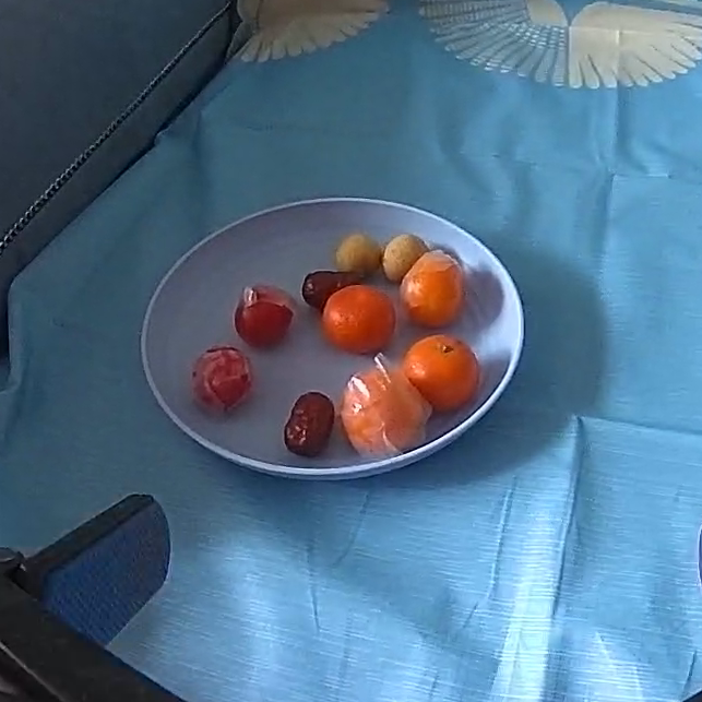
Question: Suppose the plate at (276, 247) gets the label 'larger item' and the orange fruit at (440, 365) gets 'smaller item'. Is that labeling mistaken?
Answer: No

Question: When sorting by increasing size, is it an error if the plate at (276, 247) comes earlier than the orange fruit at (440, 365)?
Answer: Yes

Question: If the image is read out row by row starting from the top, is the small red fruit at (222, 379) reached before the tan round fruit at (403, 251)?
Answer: No

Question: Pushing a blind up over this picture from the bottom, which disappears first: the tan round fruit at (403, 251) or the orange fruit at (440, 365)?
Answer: The orange fruit

